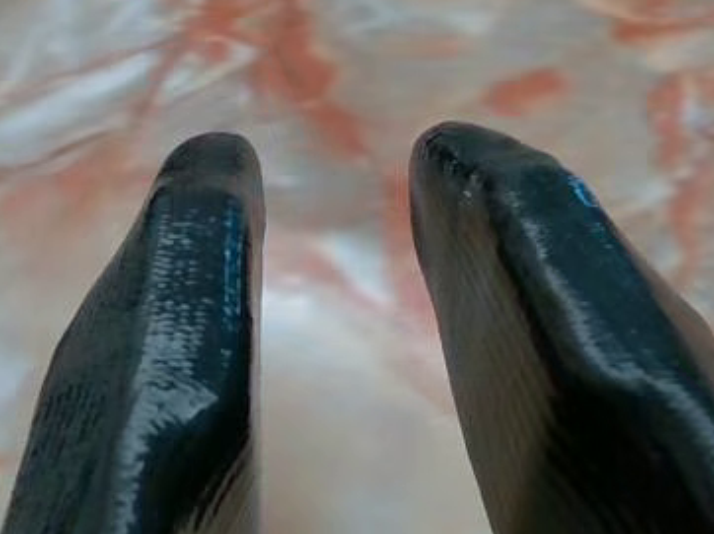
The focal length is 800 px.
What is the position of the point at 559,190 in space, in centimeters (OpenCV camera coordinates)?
(1.8, -0.7, 7.5)

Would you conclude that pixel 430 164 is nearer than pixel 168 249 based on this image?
No

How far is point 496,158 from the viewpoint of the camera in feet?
0.270

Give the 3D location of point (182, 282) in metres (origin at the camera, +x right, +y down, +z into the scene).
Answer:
(-0.015, 0.001, 0.066)

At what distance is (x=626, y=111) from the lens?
0.240 m

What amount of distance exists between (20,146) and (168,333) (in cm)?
25.7

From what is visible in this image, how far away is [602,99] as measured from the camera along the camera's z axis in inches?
9.70

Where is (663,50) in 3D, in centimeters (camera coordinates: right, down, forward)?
(9.6, -6.9, 26.1)

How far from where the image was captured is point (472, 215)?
78mm

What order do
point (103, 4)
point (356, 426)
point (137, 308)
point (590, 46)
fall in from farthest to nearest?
point (103, 4)
point (590, 46)
point (356, 426)
point (137, 308)

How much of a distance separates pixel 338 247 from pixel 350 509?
7.8 centimetres

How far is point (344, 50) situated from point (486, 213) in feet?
0.776

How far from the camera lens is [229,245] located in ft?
0.230

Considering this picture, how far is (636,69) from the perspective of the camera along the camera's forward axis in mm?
255

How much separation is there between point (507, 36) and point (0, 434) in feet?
0.683

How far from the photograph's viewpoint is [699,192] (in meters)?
0.210

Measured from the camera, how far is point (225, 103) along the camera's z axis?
0.284 m

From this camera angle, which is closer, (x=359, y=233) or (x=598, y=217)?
(x=598, y=217)

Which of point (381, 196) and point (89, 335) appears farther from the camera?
point (381, 196)

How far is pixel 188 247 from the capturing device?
69 mm

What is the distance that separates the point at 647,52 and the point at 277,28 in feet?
0.463

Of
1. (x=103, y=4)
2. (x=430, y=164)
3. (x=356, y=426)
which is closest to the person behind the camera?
(x=430, y=164)
